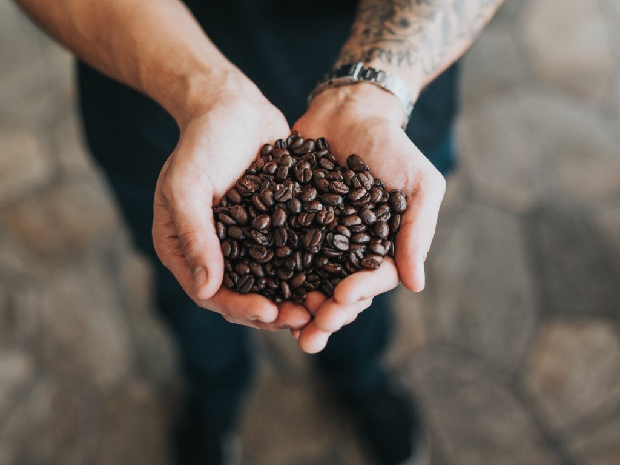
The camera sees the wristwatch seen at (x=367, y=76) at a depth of 0.486 m.
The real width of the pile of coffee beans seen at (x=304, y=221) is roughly 0.113 m.
